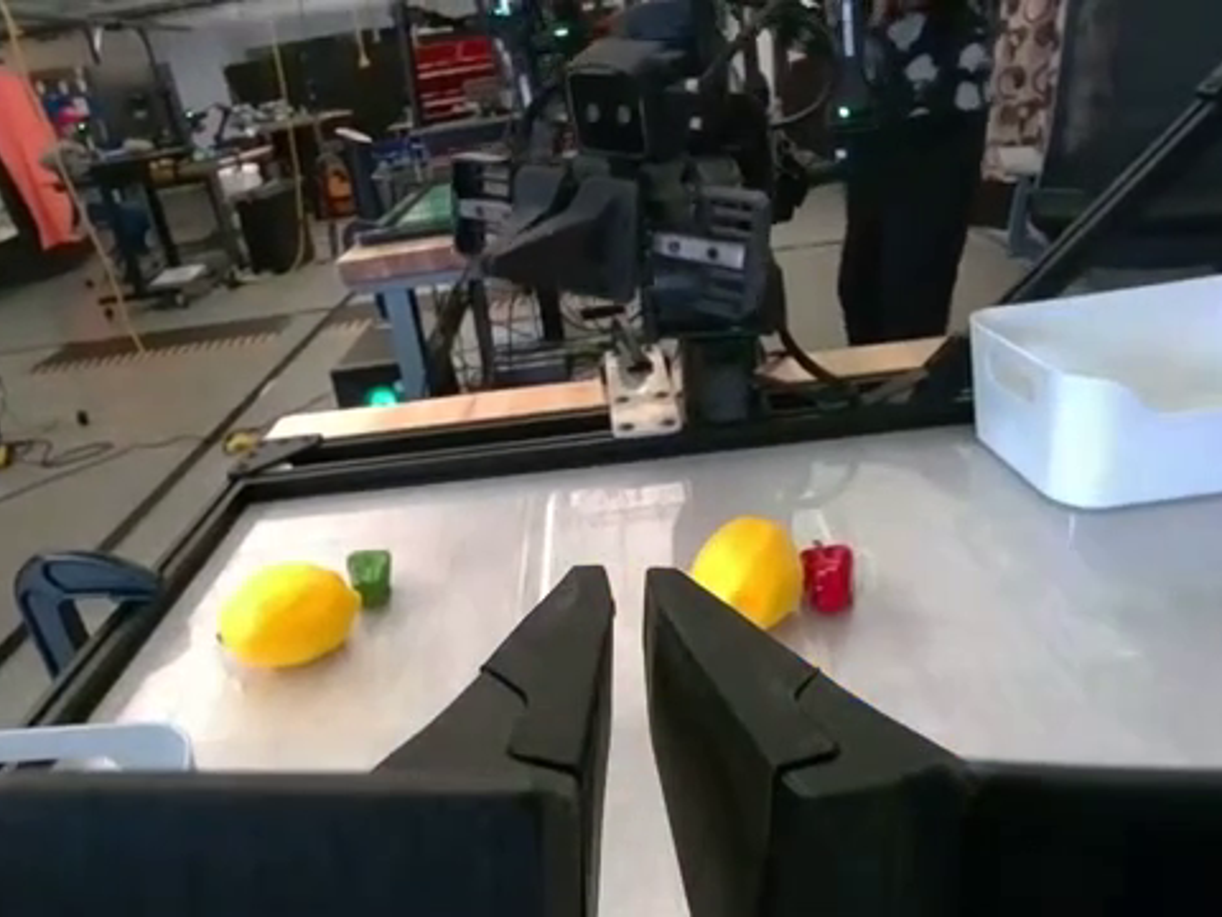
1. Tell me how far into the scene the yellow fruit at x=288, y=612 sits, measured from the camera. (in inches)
16.3 in
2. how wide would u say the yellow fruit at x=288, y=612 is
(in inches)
2.6 in
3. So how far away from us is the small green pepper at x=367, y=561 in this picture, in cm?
47.4 cm
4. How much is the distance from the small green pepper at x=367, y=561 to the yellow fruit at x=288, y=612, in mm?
68 mm
